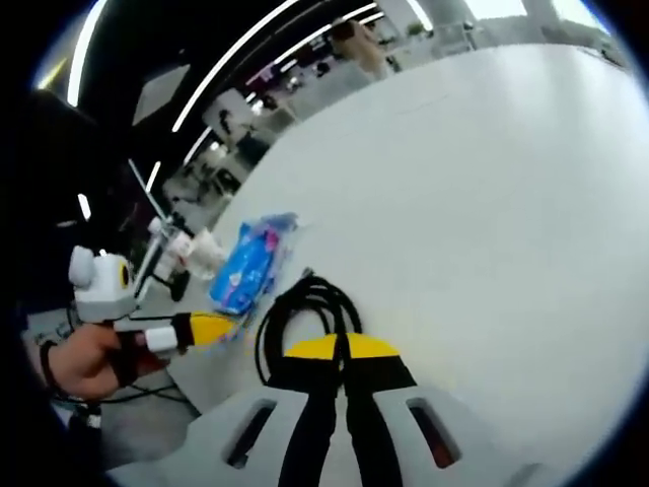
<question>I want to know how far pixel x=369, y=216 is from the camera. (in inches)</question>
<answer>Around 9.4 inches.</answer>
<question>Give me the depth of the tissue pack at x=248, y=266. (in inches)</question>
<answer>Around 11.4 inches.</answer>
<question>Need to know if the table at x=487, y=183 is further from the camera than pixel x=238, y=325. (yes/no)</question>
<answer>No.</answer>
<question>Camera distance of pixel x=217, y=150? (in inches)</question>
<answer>Around 131.2 inches.</answer>
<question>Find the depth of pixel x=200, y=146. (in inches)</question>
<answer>Around 132.6 inches.</answer>
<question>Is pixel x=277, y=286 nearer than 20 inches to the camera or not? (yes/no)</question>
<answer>Yes.</answer>
